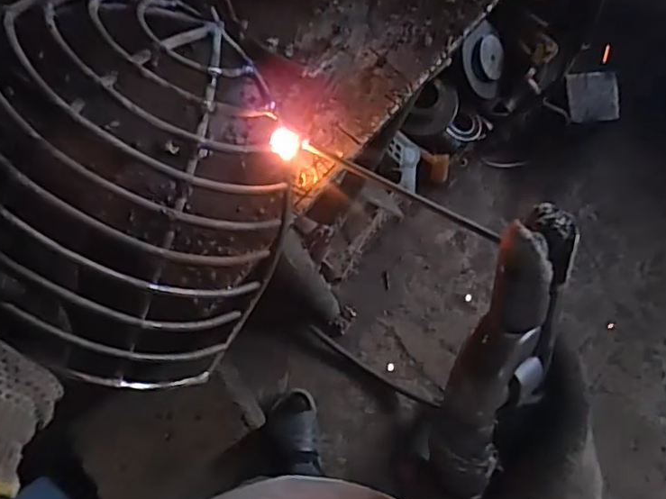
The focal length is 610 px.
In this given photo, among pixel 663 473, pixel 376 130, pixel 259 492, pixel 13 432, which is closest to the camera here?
pixel 13 432

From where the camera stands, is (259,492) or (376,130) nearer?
(259,492)

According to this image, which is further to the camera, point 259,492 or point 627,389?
point 627,389

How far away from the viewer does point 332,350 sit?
1.213 meters

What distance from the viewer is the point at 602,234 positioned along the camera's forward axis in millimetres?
1206

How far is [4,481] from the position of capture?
0.920ft

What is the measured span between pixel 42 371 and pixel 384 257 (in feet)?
3.157

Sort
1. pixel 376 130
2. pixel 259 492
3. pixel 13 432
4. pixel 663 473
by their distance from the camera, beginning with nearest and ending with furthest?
1. pixel 13 432
2. pixel 259 492
3. pixel 376 130
4. pixel 663 473

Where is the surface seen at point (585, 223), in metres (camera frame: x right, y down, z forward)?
(0.508, -0.051, 1.210)

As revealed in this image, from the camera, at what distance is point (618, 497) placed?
112.0 cm

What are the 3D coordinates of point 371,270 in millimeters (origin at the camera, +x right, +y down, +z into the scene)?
(80, 44, 1236)

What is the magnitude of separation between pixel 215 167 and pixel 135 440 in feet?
2.798

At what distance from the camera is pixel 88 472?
1080 mm

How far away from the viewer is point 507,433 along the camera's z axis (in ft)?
1.043

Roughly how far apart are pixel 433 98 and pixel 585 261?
0.458m

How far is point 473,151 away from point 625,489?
72.4cm

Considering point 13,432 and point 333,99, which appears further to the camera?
point 333,99

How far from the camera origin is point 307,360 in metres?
1.213

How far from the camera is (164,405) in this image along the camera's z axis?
43.19 inches

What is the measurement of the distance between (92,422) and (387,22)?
95.5 cm

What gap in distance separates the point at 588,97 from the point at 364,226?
1.679ft

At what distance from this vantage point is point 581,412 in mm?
309

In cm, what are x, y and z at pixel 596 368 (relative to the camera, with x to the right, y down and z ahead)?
(51.9, 23.5, 117.1)
